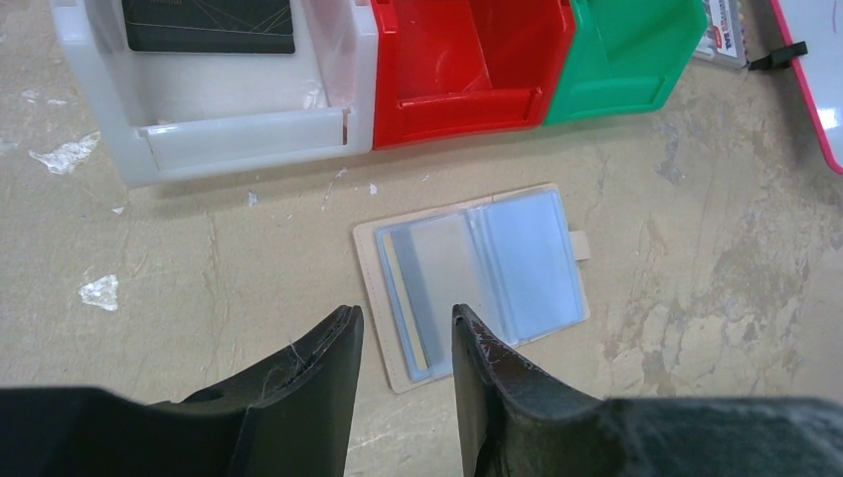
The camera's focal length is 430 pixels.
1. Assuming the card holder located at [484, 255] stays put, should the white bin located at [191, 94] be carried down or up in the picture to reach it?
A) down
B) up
A)
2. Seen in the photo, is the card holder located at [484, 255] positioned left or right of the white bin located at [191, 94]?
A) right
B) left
A)
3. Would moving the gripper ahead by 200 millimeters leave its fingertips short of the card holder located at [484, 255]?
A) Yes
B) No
B)
